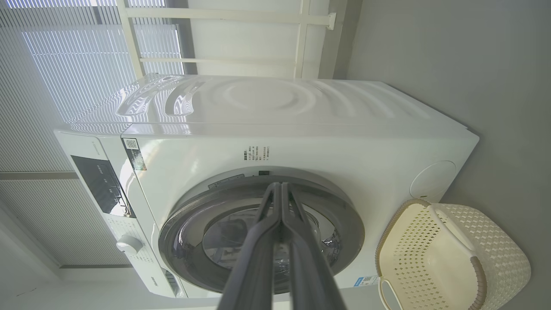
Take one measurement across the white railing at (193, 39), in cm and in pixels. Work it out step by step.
Physical size ≈ 79.7 cm
Opposite edges: (125, 39), (305, 39)
Size in pixels = 305 − 125 = 180 px
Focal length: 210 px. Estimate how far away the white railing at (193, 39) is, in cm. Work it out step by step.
Depth = focal length × physical size / size in pixels = 210 × 79.7 / 180 = 93.0 cm
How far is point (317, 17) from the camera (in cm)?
93.4
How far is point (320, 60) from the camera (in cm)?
106.6
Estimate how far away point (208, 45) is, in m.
0.975
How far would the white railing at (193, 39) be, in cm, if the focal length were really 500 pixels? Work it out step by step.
Depth = focal length × physical size / size in pixels = 500 × 79.7 / 180 = 221.4 cm
